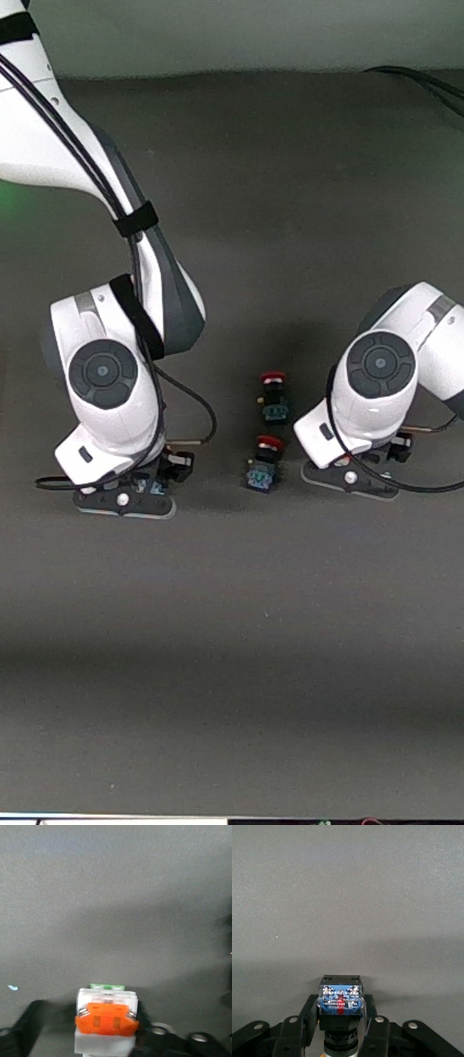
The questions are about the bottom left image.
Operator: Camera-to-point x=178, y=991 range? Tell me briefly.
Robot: From the lens, point x=178, y=991 is about 15.2 centimetres away.
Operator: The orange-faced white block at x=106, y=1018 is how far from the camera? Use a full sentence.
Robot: In this image, the depth of the orange-faced white block at x=106, y=1018 is roughly 12.1 centimetres.
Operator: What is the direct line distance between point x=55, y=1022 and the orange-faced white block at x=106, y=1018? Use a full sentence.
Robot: The distance of point x=55, y=1022 from the orange-faced white block at x=106, y=1018 is about 5.3 centimetres.
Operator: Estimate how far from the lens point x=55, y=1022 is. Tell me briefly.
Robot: Point x=55, y=1022 appears at a camera distance of 15.2 centimetres.
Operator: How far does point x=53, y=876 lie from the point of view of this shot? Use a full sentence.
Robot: From where the picture was taken, point x=53, y=876 is about 13.1 centimetres away.
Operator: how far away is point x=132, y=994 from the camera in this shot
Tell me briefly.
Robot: The camera depth at point x=132, y=994 is 13.6 centimetres.
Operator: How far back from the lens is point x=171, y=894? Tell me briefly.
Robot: By my estimate, point x=171, y=894 is 13.8 centimetres from the camera.
